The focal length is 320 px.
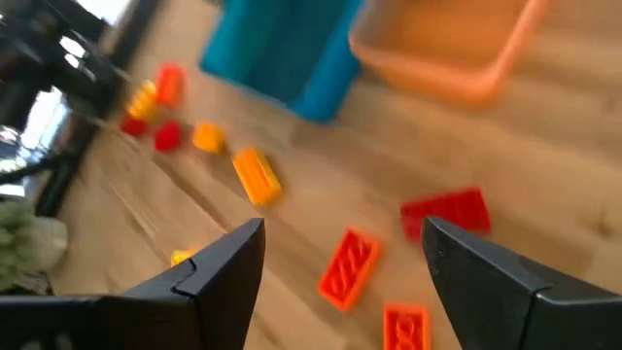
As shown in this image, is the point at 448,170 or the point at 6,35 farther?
the point at 6,35

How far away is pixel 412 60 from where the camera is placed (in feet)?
1.021

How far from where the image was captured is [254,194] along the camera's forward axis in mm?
350

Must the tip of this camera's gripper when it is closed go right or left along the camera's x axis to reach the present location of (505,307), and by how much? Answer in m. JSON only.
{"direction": "right", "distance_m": 0.029}

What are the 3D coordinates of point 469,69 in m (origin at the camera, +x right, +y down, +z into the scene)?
(0.137, -0.096, 0.281)

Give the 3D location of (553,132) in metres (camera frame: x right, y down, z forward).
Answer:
(0.182, -0.033, 0.240)

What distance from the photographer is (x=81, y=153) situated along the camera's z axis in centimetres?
64.1

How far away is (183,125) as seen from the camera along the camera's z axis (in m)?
0.489

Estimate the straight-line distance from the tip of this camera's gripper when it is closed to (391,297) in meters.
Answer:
0.192

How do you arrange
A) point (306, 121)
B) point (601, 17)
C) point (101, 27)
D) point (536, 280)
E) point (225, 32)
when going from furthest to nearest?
point (101, 27) > point (225, 32) > point (306, 121) > point (601, 17) > point (536, 280)

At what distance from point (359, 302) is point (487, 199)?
141 millimetres

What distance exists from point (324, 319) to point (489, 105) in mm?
243

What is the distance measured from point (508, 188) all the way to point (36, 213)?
2.788 ft

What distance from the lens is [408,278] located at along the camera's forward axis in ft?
0.879

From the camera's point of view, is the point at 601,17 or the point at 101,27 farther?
the point at 101,27

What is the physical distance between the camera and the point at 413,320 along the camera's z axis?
0.833ft

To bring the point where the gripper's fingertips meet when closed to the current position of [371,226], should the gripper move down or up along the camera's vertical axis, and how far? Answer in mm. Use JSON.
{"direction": "down", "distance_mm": 28}

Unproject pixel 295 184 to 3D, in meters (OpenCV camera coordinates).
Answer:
(-0.023, 0.009, 0.352)

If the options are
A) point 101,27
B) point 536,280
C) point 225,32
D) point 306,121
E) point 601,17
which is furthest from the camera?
point 101,27

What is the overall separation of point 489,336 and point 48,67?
73.7 centimetres

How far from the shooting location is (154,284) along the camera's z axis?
0.063 meters

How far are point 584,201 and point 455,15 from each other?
0.647 feet

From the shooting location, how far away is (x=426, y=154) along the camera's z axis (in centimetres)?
28.6

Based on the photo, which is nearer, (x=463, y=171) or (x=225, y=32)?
(x=463, y=171)

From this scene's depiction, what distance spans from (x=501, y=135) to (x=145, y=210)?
0.485m

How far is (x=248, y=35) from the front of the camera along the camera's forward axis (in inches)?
16.61

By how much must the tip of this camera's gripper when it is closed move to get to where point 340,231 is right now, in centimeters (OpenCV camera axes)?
(1.3, 3.6, 20.2)
